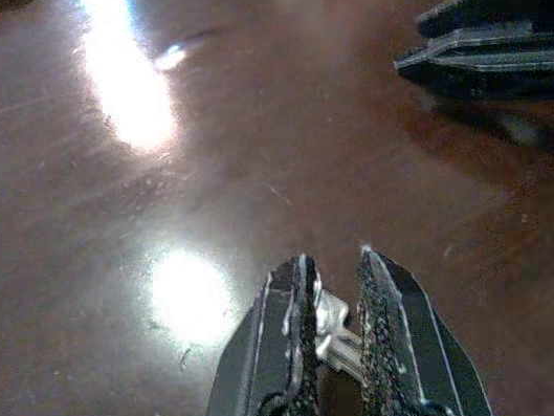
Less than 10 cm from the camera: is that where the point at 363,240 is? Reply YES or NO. NO
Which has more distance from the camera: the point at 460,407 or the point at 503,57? point at 503,57
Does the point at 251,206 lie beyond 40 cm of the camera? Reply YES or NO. NO
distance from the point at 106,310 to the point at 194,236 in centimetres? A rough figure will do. 4
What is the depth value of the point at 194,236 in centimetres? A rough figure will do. 15
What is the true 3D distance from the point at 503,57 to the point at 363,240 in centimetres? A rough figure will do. 8
